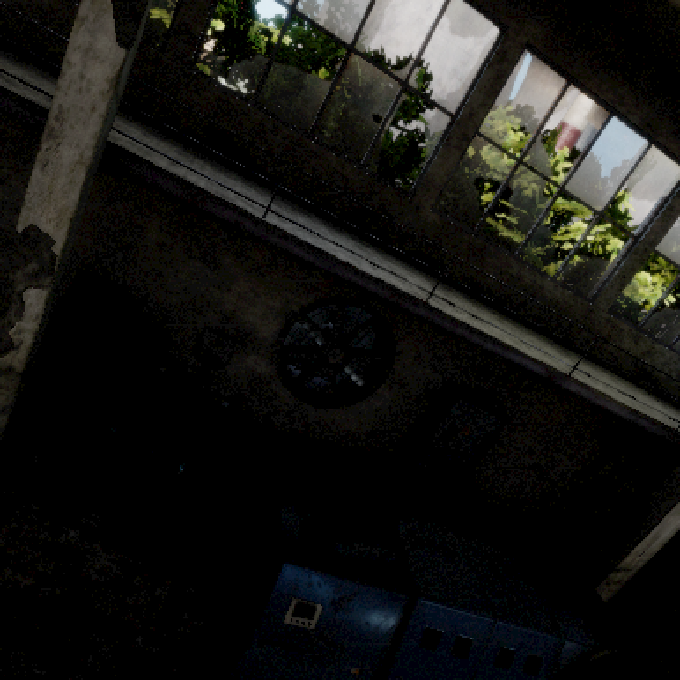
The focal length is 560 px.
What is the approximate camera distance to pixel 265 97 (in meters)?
22.0

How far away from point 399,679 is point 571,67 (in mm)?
8793

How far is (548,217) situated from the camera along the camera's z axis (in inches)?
613

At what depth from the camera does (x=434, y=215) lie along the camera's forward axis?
9.56 m

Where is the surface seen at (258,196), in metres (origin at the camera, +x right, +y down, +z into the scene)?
(-1.11, -1.90, 7.93)

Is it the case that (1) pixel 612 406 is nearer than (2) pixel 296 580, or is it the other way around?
(2) pixel 296 580

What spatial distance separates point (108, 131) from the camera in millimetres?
5932

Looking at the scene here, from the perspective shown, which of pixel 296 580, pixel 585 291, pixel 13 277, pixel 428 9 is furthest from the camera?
pixel 428 9

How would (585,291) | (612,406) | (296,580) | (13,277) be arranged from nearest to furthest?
(296,580), (13,277), (612,406), (585,291)

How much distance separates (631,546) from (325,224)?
291 inches

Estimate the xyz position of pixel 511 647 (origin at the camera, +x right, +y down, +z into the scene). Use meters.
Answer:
(1.93, 3.45, 5.96)

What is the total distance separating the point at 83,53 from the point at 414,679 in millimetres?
6836

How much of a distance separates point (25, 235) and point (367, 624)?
5.29 m

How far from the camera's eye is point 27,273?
609 cm

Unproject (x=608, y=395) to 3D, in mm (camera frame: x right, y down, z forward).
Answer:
(4031, 875, 8456)

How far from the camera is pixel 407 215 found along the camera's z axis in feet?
31.2

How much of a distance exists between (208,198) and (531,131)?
1462 centimetres

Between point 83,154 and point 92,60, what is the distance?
2.65ft

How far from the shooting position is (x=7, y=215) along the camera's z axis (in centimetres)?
855

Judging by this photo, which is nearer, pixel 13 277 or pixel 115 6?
pixel 115 6

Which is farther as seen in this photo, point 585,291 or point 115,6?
point 585,291

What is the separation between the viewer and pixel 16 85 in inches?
244

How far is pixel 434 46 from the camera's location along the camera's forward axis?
70137 millimetres
